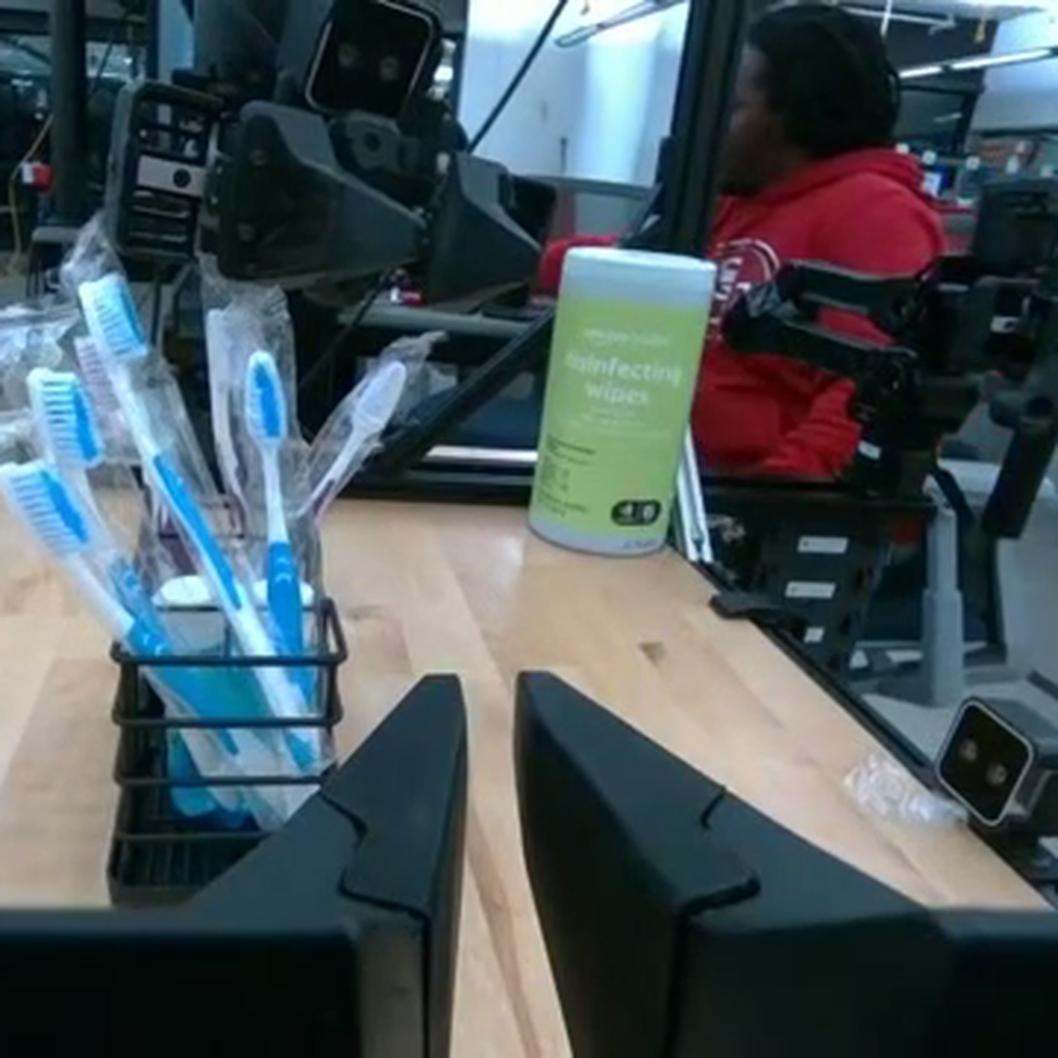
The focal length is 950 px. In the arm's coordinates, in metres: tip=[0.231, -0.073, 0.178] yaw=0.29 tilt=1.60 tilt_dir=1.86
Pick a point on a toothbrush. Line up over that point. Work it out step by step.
Toothbrush: at (113, 324)
Spot straight below the gripper: below the image
Offset right in the image ~ -0.100 m
Offset up in the image ~ 0.208 m
Image right, in the arm's axes = (cos(yaw), sin(yaw)) = (cos(0.29), sin(0.29)) = (0.958, 0.286)
Image up, in the arm's axes = (-sin(yaw), cos(yaw)) = (-0.286, 0.958)
Move = offset right * image right + offset up * image up = -0.100 * (0.958, 0.286) + 0.208 * (-0.286, 0.958) = (-0.155, 0.171) m
Target = tip + move = (0.231, -0.073) + (-0.155, 0.171) = (0.076, 0.098) m
Length of the move = sqrt((-0.155)**2 + 0.171**2) = 0.231 m
Lined up to begin with (within 0.02 m)? 0.231 >= 0.02, so no
